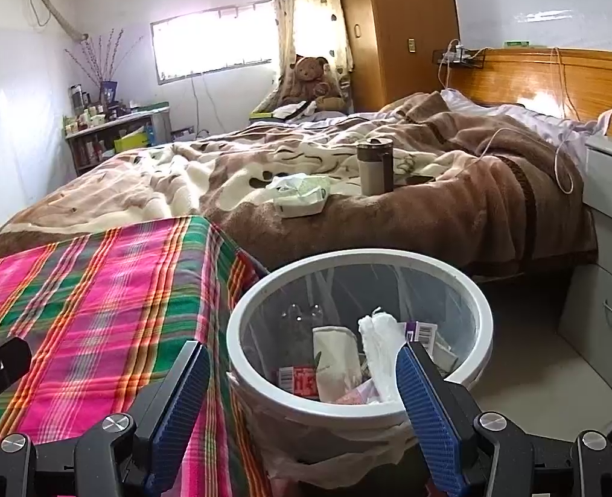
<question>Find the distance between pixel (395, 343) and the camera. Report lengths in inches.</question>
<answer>12.1 in.</answer>
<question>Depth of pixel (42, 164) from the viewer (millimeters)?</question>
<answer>1902 mm.</answer>
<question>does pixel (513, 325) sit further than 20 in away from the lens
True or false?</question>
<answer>True.</answer>
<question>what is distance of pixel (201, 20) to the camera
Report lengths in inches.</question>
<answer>94.5 in.</answer>
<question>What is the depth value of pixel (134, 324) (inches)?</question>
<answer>13.8 in.</answer>
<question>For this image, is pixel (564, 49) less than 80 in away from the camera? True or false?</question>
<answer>True.</answer>
